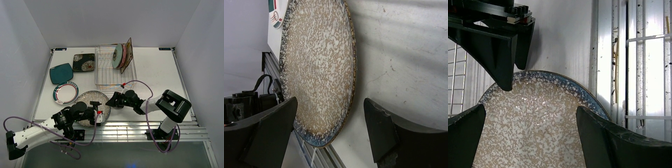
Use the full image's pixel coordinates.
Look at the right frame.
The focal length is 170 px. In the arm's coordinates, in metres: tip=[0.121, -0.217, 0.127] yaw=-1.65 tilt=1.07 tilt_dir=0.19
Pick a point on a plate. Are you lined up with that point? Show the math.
Plate: at (534, 144)
Going straight down, the gripper lands at: (566, 110)
Error right in the picture: about -0.056 m
Error up in the picture: about -0.055 m
Picture right, in the arm's axes = (cos(yaw), sin(yaw)) = (cos(-1.65), sin(-1.65)) = (-0.079, -0.997)
Picture up, in the arm's axes = (-sin(yaw), cos(yaw)) = (0.997, -0.079)
Move = error right * picture right + error up * picture up = -0.056 * (-0.079, -0.997) + (-0.055) * (0.997, -0.079) = (-0.050, 0.060) m
New position = tip + move = (0.121, -0.217) + (-0.050, 0.060) = (0.071, -0.157) m
Length of the move = sqrt((-0.050)^2 + 0.060^2) = 0.078 m
Lined up (within 0.02 m)? 0.078 >= 0.02, so no
